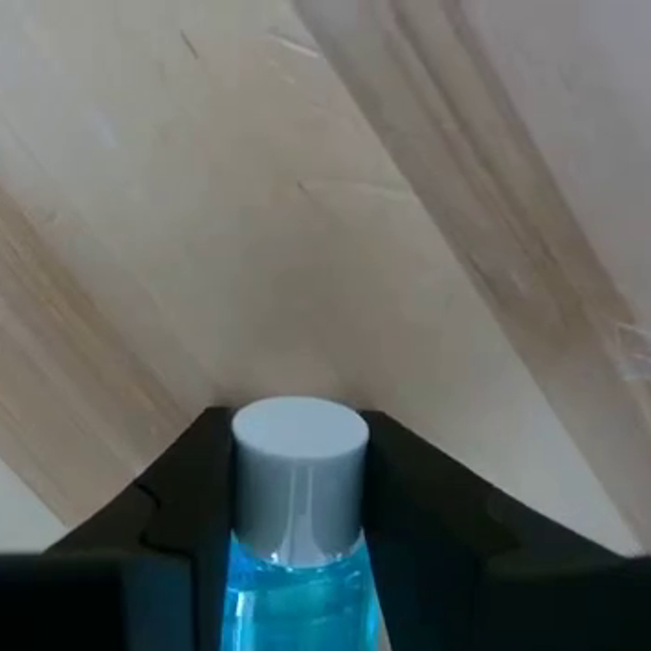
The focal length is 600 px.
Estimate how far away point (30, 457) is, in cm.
11.5
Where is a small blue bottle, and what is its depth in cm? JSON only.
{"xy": [301, 596], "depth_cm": 10.3}
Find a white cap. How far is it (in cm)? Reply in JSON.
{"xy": [301, 433], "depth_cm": 9.3}
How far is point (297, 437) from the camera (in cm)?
9.2
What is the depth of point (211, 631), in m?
0.075
